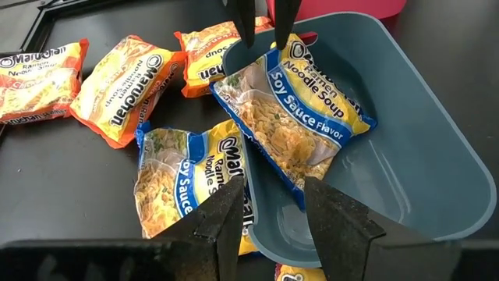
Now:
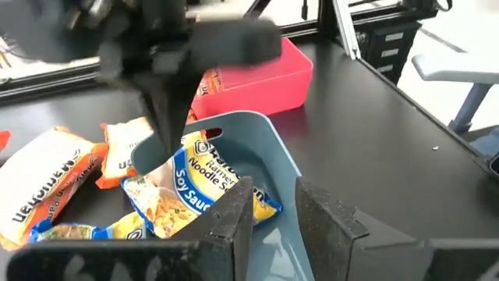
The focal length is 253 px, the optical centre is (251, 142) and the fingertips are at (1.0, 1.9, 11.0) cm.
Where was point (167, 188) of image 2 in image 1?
[263, 91]
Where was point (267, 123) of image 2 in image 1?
[375, 25]
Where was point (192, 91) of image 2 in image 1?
out of view
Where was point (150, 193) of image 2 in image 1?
[245, 96]
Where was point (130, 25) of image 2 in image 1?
out of view
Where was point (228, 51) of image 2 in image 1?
out of view
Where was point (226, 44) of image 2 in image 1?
out of view
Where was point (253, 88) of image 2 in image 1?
out of view
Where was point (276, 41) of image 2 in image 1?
out of view
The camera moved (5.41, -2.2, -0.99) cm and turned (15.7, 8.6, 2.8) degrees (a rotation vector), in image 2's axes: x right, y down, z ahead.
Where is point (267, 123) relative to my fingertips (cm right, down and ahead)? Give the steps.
Match in image 1: (375, 25)
Lens distortion: small
Corrected for the turn = (375, 25) rotated by (-15.7, -8.6, -2.8) degrees = (320, 101)
Disparity in x = 320 − 267 = 53 px
Pixels from centre = 320 − 251 = 69 px
Depth = (focal length × move right − pixels from centre × move ahead) ÷ disparity = (253 × 5.41 − 69 × (-0.99)) ÷ 53 = (1368.73 − (-68.31)) ÷ 53 = 1437.04 ÷ 53 = 27.1 cm
Right of the camera = (x − centre x) × depth ÷ focal length = (267 − 251) × 27.1 ÷ 253 = 1.7 cm
Down from the camera = (y − centre y) × depth ÷ focal length = (123 − 142) × 27.1 ÷ 253 = -2.0 cm
From the fingertips = (right, down, depth) − fingertips = (1.7, -2.0, 27.1) − (1.0, 1.9, 11.0) = (0.7, -3.9, 16.1) cm
Between the fingers? no
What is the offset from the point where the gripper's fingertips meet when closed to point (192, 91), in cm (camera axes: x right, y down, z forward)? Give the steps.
Match in image 1: out of view, so can't triangulate
Depth ≈ 20.8 cm
Right of the camera = (x − centre x) × depth ÷ focal length = (192 − 251) × 20.8 ÷ 253 = -4.9 cm
Down from the camera = (y − centre y) × depth ÷ focal length = (91 − 142) × 20.8 ÷ 253 = -4.2 cm
From the fingertips = (right, down, depth) − fingertips = (-4.9, -4.2, 20.8) − (1.0, 1.9, 11.0) = (-5.9, -6.1, 9.8) cm
Between the fingers? no
